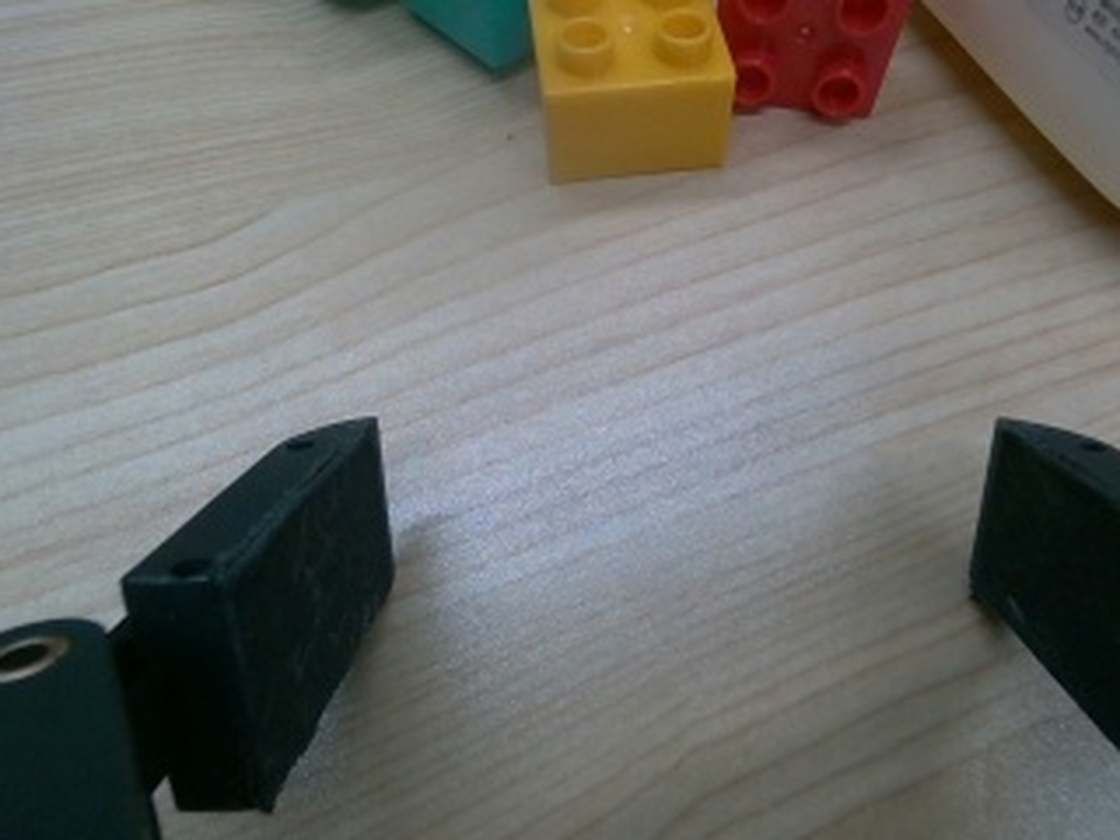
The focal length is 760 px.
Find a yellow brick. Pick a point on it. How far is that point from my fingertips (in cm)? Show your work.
Where the fingertips would meet: at (674, 471), depth ≈ 11.4 cm
Yellow brick: at (631, 54), depth ≈ 12.4 cm
Ahead = object depth − fingertip depth = 12.4 − 11.4 = 1.0 cm
Right of the fingertips ≈ -0.6 cm
Down from the fingertips ≈ -6.7 cm
Total distance = √(ahead² + right² + down²) = √(1.0² + (-0.6)² + (-6.7)²) = 6.8 cm
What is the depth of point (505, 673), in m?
0.10
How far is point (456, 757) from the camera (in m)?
0.09
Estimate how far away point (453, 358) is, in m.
0.12
